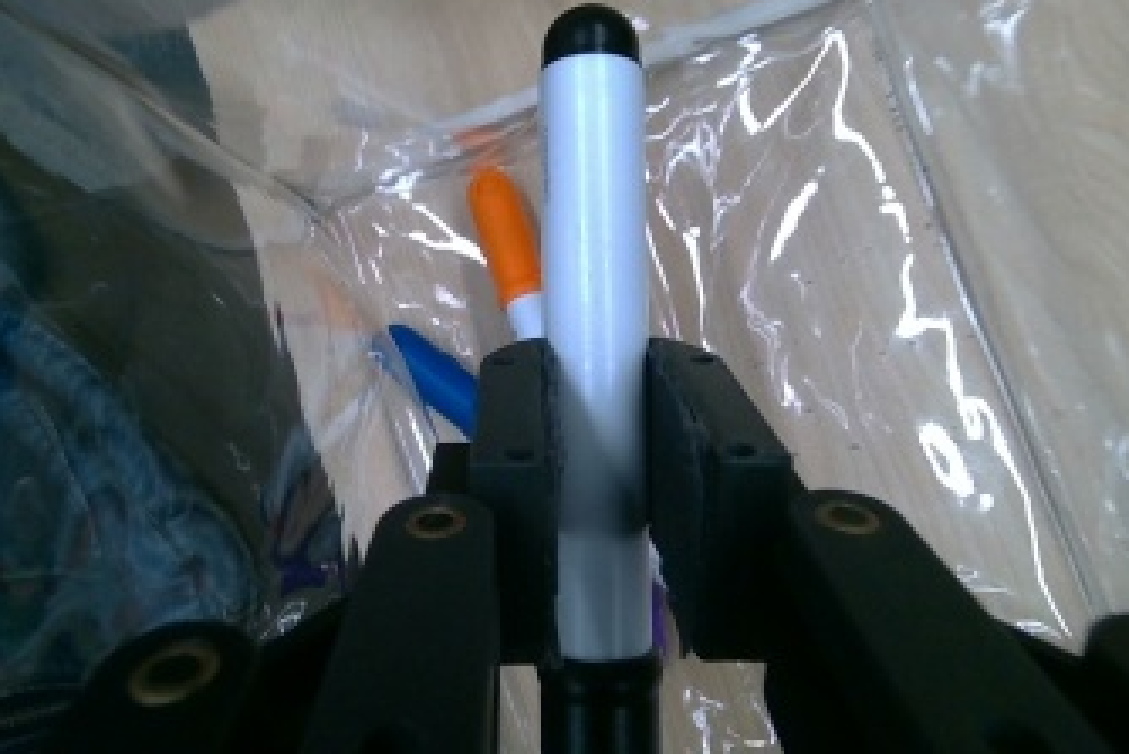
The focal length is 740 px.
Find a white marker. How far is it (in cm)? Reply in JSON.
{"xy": [589, 86], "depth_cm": 10.5}
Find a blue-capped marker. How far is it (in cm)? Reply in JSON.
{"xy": [447, 387], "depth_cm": 23.0}
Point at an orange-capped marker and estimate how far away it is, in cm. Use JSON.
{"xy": [501, 221], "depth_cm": 23.1}
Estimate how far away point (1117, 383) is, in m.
0.24
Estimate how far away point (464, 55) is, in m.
0.25
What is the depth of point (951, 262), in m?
0.24
